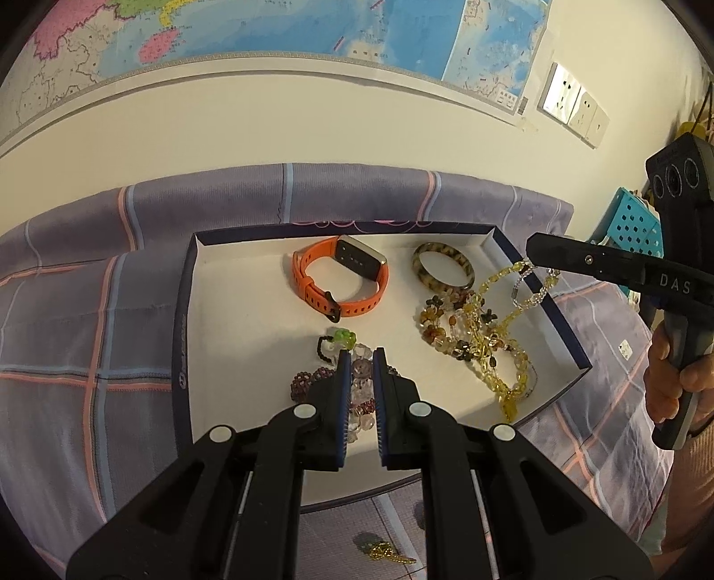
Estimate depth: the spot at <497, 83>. Roughly 23.1 cm.
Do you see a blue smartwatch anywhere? Nope.
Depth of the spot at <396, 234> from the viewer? Roughly 23.8 cm.
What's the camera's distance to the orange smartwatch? Roughly 21.1 cm.
